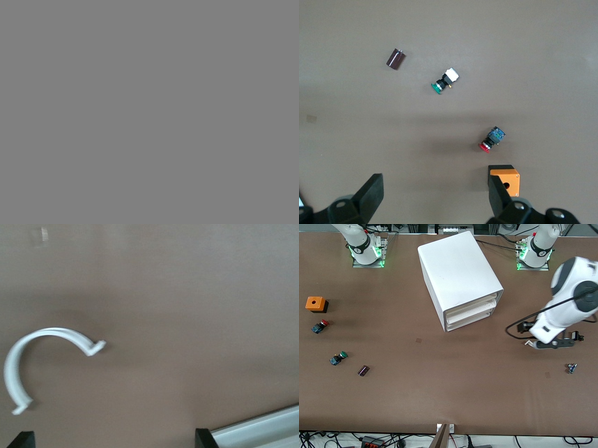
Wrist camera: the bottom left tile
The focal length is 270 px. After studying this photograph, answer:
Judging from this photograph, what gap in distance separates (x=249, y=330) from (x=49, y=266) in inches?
13.28

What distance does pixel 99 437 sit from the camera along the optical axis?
49.3cm

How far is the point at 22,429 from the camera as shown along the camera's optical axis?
19.12 inches

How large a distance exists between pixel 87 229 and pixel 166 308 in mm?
171

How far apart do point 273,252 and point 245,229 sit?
0.056 m

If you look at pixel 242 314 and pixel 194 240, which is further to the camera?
pixel 242 314

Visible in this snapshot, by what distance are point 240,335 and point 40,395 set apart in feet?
1.182

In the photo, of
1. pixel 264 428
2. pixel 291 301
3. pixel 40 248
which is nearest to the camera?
pixel 40 248

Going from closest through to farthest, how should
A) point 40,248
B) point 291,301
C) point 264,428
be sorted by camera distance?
point 40,248, point 291,301, point 264,428

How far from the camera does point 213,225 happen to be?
40.8 cm

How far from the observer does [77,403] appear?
1.558 ft

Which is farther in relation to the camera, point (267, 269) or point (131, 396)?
point (131, 396)

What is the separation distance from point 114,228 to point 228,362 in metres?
0.284

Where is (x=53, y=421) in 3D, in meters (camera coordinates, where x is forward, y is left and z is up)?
(0.483, 0.174, -0.155)

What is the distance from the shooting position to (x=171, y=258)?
0.418m

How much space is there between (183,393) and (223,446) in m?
0.113

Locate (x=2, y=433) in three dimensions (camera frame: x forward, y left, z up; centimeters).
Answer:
(48.7, 27.4, -18.2)

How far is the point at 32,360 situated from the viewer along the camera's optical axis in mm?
453

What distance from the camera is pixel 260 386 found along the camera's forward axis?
1.556ft

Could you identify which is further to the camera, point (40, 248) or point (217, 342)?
point (217, 342)

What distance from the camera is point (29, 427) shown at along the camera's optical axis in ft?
1.589

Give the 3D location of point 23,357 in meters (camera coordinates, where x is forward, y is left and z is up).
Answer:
(0.451, 0.216, -0.036)

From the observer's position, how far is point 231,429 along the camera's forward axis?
478 millimetres
